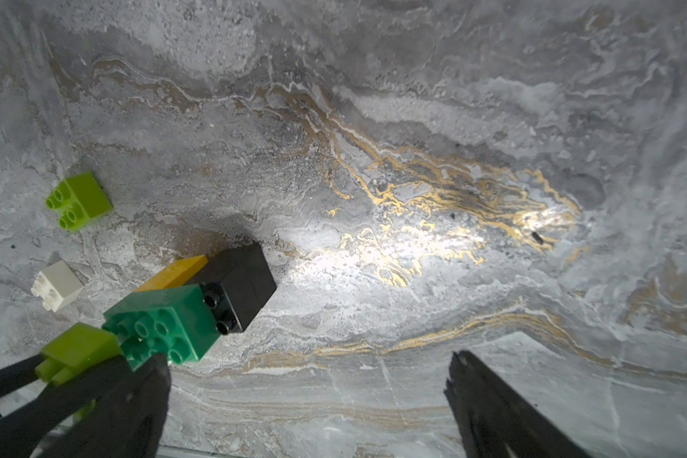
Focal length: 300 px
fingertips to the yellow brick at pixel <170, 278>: 5 in
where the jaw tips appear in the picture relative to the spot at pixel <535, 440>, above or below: Above
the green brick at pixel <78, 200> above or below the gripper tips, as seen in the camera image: Above
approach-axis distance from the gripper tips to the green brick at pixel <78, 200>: 5 in
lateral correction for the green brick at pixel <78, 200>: Left
